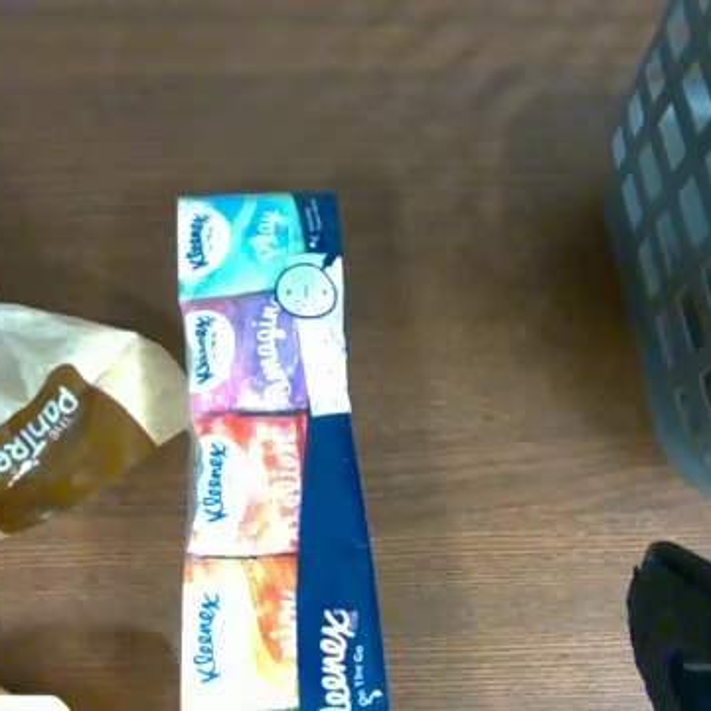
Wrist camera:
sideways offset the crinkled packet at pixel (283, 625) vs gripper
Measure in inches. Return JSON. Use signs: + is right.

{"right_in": -0.5}

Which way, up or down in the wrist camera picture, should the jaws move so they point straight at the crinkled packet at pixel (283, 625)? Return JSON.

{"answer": "down"}

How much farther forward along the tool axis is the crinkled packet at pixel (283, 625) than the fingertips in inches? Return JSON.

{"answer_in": 3.6}

